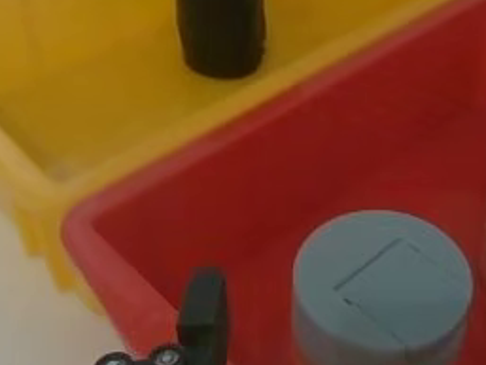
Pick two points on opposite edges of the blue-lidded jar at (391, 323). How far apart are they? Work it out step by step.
True span ~ 4.4 cm
Opposite edges: (294, 323), (466, 323)
Span in the image = 466 - 294 = 172 px
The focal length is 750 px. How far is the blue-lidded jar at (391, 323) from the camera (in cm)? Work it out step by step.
Distance = focal length * true span / span in the image = 750 * 4.4 / 172 = 19.2 cm
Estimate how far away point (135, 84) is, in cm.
40.4
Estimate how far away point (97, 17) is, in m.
0.413
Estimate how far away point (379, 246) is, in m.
0.202
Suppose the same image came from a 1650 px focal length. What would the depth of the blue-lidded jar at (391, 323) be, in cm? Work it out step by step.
Distance = focal length * true span / span in the image = 1650 * 4.4 / 172 = 42.2 cm
